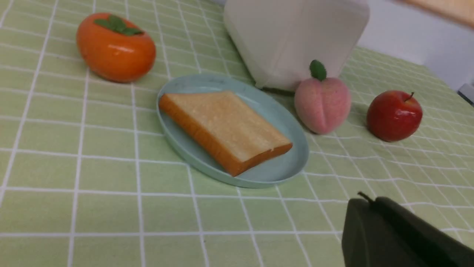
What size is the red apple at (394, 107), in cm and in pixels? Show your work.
True size ≈ 8.3 cm
Endpoints: (394, 90), (394, 141)
Size in the image = 141 - 90 = 51 px
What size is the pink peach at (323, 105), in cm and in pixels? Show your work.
True size ≈ 7.4 cm
Endpoints: (295, 107), (350, 104)
Size in the image = √((350 - 295)² + (107 - 104)²) = 55 px
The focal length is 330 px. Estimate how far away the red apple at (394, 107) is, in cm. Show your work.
Distance = focal length × true size / size in the image = 330 × 8.3 / 51 = 53.7 cm
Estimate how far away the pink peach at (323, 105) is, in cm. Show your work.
Distance = focal length × true size / size in the image = 330 × 7.4 / 55 = 44.4 cm
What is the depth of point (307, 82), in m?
0.47
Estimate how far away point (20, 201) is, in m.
0.23
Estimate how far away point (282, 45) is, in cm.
44.9
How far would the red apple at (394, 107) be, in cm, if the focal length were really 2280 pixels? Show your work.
Distance = focal length × true size / size in the image = 2280 × 8.3 / 51 = 371.1 cm
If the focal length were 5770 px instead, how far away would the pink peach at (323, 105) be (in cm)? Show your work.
Distance = focal length × true size / size in the image = 5770 × 7.4 / 55 = 776.3 cm
